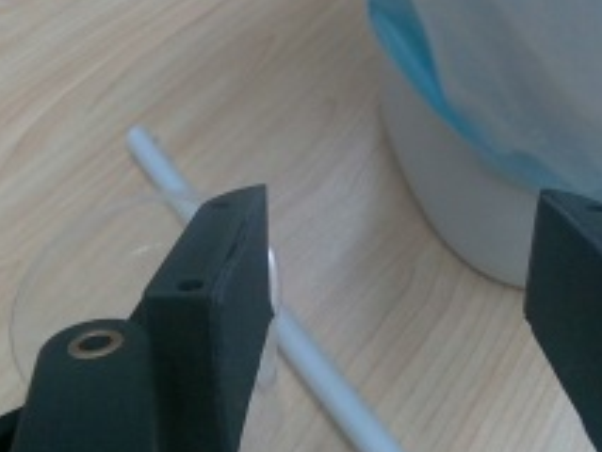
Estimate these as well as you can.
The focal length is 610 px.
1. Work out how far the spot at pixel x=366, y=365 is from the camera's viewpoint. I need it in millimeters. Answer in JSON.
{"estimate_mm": 246}
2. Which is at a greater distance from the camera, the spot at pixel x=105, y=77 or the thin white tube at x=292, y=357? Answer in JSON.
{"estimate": "spot at pixel x=105, y=77"}
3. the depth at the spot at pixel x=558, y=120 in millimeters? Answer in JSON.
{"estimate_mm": 157}
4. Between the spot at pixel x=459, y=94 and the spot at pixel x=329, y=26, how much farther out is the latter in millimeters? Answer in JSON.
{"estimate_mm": 186}
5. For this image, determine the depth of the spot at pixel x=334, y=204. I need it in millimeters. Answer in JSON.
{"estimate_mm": 293}
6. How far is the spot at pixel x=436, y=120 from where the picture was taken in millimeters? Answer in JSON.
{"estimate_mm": 218}
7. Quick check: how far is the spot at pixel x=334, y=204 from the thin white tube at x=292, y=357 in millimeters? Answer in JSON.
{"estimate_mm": 81}
